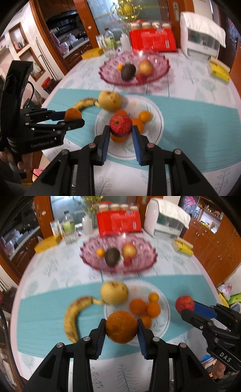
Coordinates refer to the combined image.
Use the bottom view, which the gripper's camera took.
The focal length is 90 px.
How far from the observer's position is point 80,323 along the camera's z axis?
22.9cm

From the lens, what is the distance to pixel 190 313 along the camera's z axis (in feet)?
0.325

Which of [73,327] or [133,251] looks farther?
[133,251]

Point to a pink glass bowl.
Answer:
[144,263]

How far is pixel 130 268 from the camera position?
31.5cm

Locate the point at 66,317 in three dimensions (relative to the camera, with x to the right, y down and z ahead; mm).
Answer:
(-136, 48, 204)

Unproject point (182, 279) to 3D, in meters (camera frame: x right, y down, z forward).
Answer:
(0.276, -0.083, 0.338)

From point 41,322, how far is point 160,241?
0.731 metres

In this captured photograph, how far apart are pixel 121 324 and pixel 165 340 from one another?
0.202m

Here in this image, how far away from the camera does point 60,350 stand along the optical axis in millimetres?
57

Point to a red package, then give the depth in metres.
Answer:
(119, 223), 0.392 metres

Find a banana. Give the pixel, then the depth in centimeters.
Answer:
[73,312], 21.4 centimeters

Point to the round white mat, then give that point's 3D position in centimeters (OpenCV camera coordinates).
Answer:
[165,307], at (14.7, 3.0, 27.0)

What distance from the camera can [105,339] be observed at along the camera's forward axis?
21.7 cm

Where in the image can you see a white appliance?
(164, 223)

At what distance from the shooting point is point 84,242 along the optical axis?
292 mm

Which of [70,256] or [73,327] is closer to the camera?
[73,327]

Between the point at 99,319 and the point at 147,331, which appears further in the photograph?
the point at 99,319

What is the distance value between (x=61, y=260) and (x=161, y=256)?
483mm

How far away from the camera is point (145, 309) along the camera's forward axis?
0.230 metres

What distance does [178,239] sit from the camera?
398mm

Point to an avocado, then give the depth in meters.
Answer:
[112,256], 0.292 meters

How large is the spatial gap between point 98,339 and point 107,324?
0.026 meters
